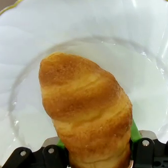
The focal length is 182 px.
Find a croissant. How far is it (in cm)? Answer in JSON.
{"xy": [85, 110], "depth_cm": 10.1}
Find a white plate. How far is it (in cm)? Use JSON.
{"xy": [166, 35], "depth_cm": 11.8}
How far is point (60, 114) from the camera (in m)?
0.102
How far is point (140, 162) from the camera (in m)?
0.086
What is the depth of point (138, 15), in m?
0.111
